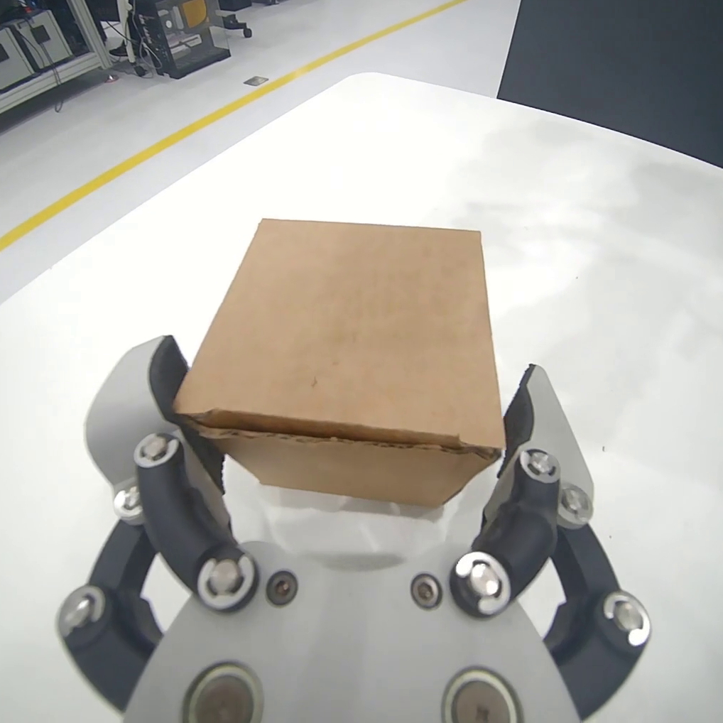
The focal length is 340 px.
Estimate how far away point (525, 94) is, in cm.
78.7
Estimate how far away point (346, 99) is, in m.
0.362
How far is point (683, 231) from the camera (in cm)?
23.6
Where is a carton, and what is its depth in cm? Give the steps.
Location: (351, 343)
Edge pixels: (198, 353), (496, 372)
Size in the image = sqrt((496 - 198)**2 + (372 - 353)**2) = 299 px
Actual size ~ 8.4 cm
Depth = focal length * actual size / size in the image = 340 * 8.4 / 299 = 9.6 cm
